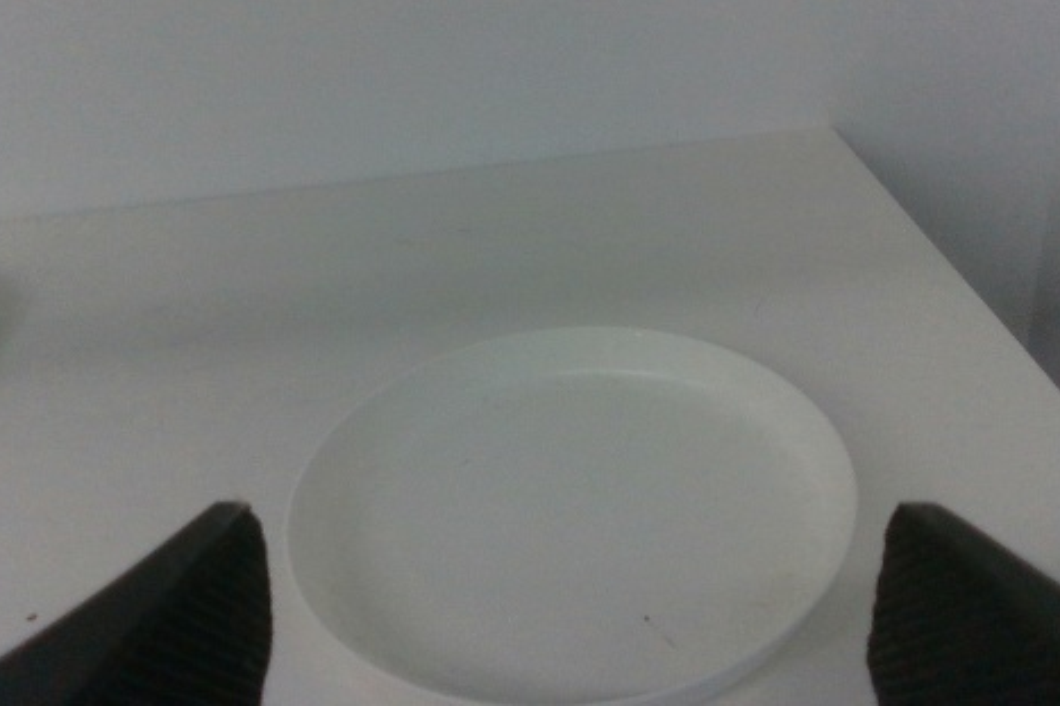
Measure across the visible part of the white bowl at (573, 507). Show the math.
True size ~ 18.3 cm
Edge pixels: (291, 516), (854, 516)
Size in pixels = 854 - 291 = 563 px
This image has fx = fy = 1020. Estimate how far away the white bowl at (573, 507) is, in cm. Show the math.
Depth = focal length * true size / size in pixels = 1020 * 18.3 / 563 = 33.2 cm
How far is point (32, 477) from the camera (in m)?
0.412
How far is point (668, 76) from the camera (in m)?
0.621
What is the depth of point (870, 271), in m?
0.481
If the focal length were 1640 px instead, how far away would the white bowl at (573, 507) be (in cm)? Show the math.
Depth = focal length * true size / size in pixels = 1640 * 18.3 / 563 = 53.3 cm
